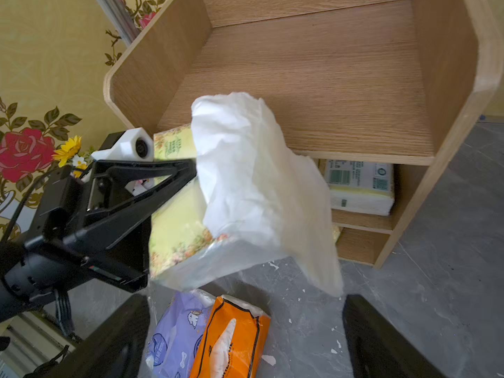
Q1. Self-check: in my camera frame, up or down to aim at the orange pack?
A1. down

Q2. From the wrist camera, does the orange pack show up left or right of the gripper?
A2. left

Q3. How far into the scene is the orange pack, counting from the camera in centimeters? Number only.
A3. 38.3

